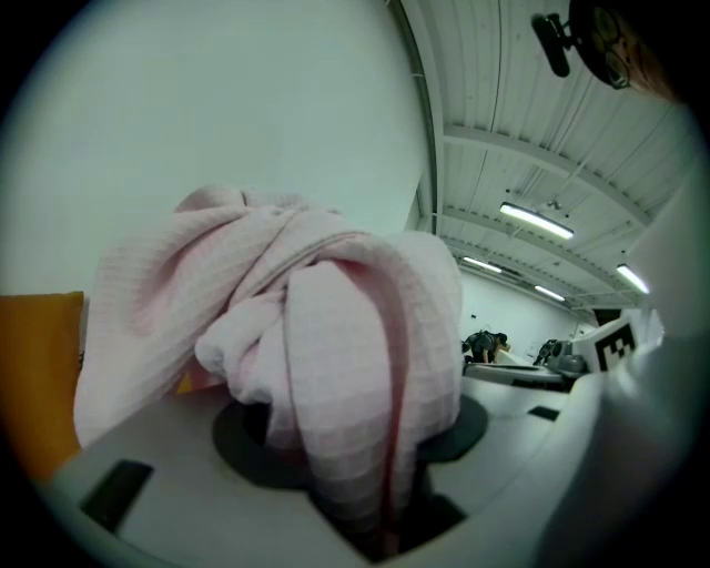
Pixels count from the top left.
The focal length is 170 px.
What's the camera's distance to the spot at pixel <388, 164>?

From where the picture was taken, the spot at pixel <388, 164> is about 93.5 centimeters away.

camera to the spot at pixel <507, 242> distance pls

The range from the camera to the spot at pixel <507, 242> is 251.8 centimeters.

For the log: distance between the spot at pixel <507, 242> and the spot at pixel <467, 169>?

The distance of the spot at pixel <507, 242> from the spot at pixel <467, 169> is about 191.7 centimeters.

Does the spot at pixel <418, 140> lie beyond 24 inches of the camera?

yes

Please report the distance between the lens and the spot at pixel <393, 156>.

The z-distance from the camera to the spot at pixel <393, 156> is 94.6 centimeters.

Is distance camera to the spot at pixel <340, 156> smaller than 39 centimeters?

no

